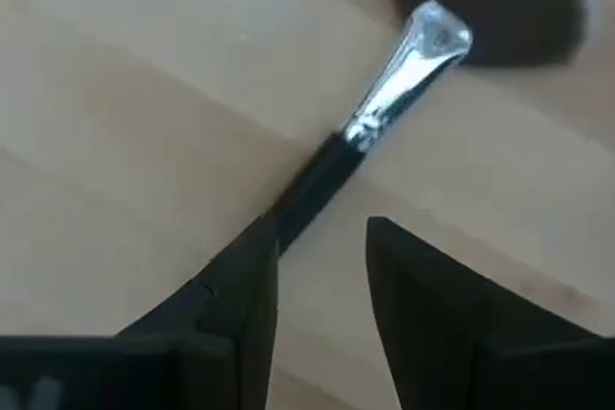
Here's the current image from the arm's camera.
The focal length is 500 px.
**Question:** If you kept only the pixel columns with index above width / 2, would the black-handled brush at <404, 78> still be visible?
**Answer:** yes

**Question:** To stop the handle at <304, 182> from being pushed sideways into the black-handled brush at <404, 78>, which side of the handle at <304, 182> should a stopper go on, right or left, as the camera sees it?
**Answer:** right

